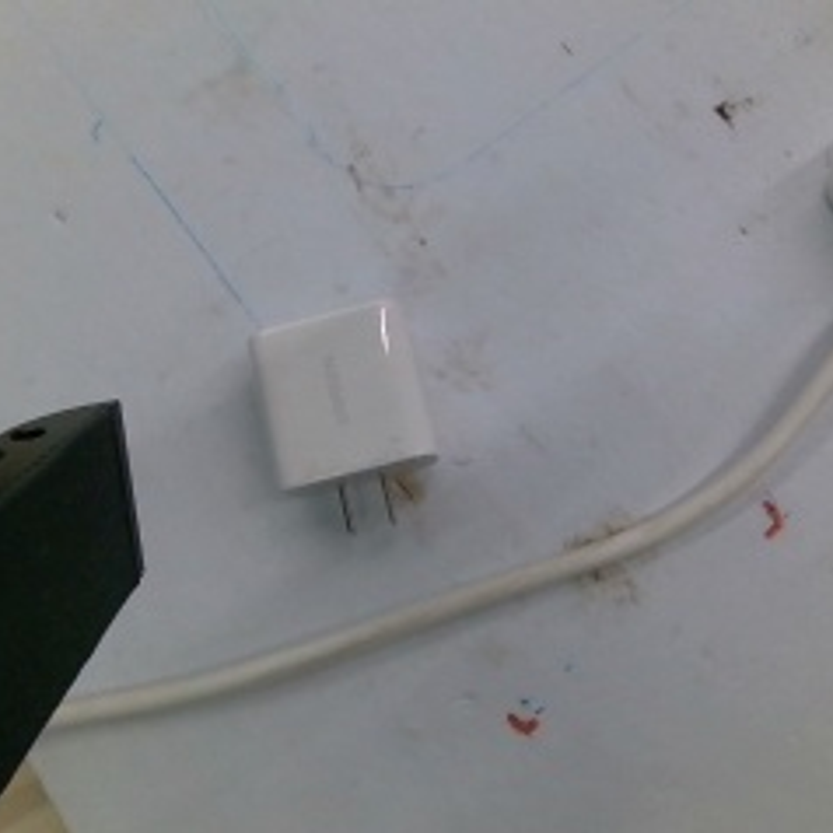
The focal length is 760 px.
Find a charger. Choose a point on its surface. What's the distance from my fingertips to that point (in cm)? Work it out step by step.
Where the fingertips would meet: pixel (492, 470), depth ≈ 11.4 cm
Charger: pixel (337, 358), depth ≈ 21.9 cm
Forward = object depth − fingertip depth = 21.9 − 11.4 = 10.5 cm
Right of the fingertips ≈ -3.5 cm
Down from the fingertips ≈ -2.5 cm
Total distance = √(forward² + right² + down²) = √(10.5² + (-3.5)² + (-2.5)²) = 11.3 cm
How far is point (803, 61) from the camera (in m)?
0.258
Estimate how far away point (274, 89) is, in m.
0.268
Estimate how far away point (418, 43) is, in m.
0.268
